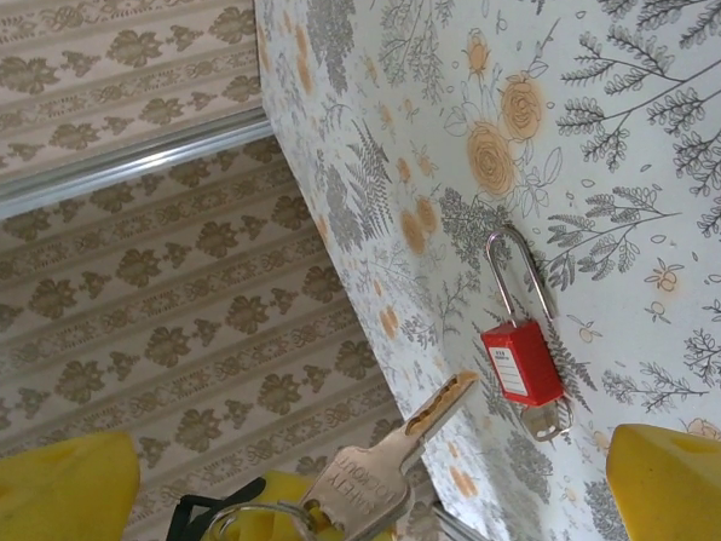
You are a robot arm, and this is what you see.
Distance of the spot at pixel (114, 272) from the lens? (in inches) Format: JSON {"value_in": 30.6}
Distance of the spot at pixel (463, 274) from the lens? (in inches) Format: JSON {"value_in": 13.2}
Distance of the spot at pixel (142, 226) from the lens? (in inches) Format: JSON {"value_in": 31.6}
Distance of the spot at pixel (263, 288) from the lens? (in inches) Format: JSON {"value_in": 31.8}
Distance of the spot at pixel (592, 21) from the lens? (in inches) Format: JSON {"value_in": 6.5}
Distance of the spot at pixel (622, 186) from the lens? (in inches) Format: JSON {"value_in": 7.1}
